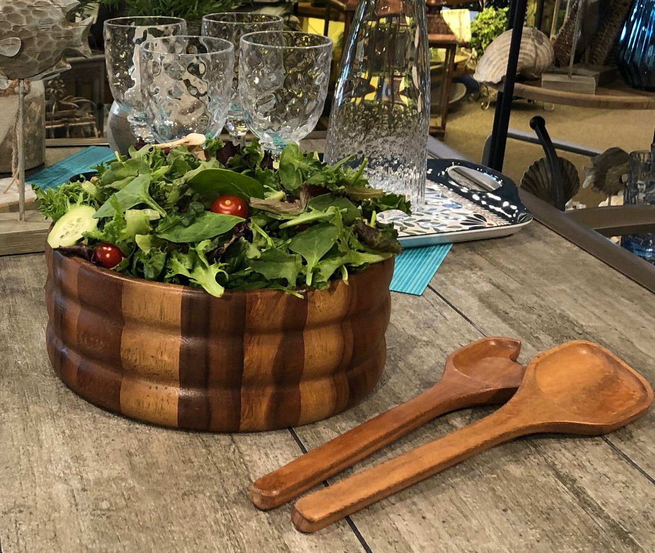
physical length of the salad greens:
29.5 cm
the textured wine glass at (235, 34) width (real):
9.7 cm
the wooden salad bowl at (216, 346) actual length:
26.8 cm
